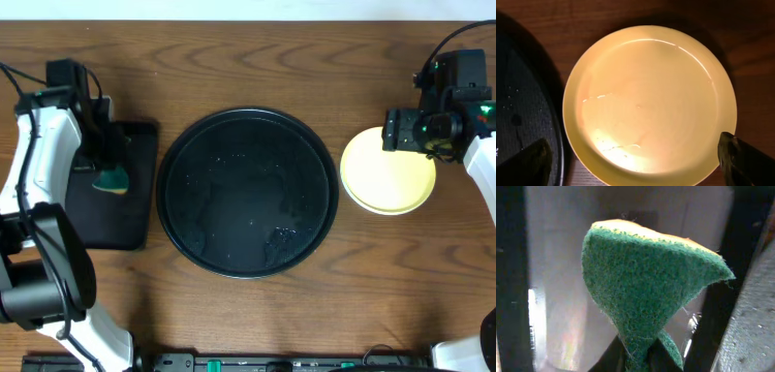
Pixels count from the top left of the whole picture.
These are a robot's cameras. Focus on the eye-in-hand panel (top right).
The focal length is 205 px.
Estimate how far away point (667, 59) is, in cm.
23.0
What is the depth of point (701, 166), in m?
0.229
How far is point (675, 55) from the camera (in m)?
0.227
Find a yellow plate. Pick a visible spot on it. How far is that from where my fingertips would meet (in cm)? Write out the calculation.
Where the fingertips would meet: pixel (628, 152), depth ≈ 9.5 cm
Yellow plate: pixel (649, 103), depth ≈ 23.9 cm
Ahead = object depth − fingertip depth = 23.9 − 9.5 = 14.4 cm
Right of the fingertips ≈ 2.4 cm
Down from the fingertips ≈ -0.4 cm
Distance = √(ahead² + right² + down²) = √(14.4² + 2.4² + (-0.4)²) = 14.6 cm
